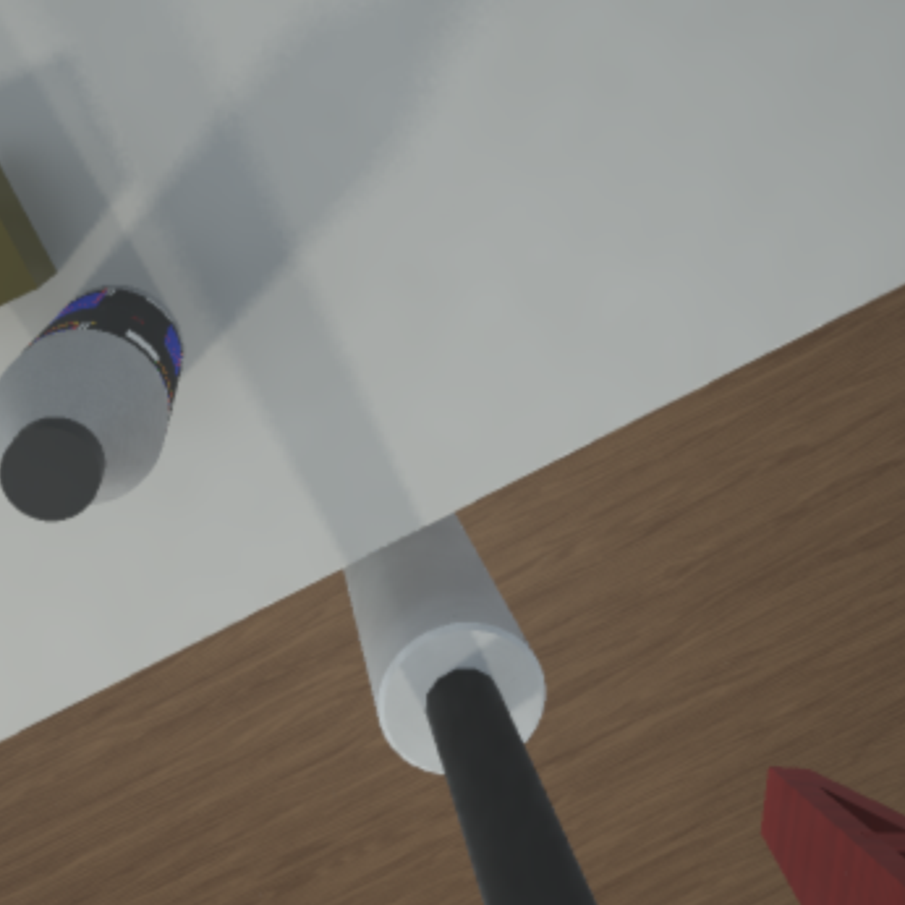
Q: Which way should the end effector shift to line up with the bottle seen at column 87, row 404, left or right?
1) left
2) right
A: 1)
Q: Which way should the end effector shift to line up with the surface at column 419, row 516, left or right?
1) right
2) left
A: 1)
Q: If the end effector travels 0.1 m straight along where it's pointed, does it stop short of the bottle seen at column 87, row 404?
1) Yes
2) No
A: 1)
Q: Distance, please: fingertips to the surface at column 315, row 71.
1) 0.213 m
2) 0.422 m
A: 2)
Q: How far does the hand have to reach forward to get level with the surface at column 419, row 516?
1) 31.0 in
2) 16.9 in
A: 2)
